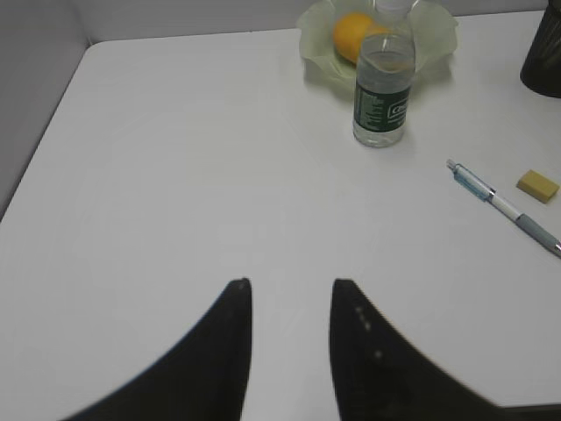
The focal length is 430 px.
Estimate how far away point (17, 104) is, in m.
0.505
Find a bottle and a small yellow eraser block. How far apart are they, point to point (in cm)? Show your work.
Bottle: at (387, 59), depth ≈ 42.3 cm
Small yellow eraser block: at (532, 183), depth ≈ 43.8 cm
Offset in the image plane ≈ 19.3 cm
Depth offset = 43.8 - 42.3 = 1.5 cm
Distance = √(offset in the image plane² + depth offset²) = √(19.3² + 1.5²) = 19.4 cm
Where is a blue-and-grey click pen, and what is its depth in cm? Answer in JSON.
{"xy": [465, 175], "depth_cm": 45.4}
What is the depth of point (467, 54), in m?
0.612
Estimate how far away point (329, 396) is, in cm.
32.8
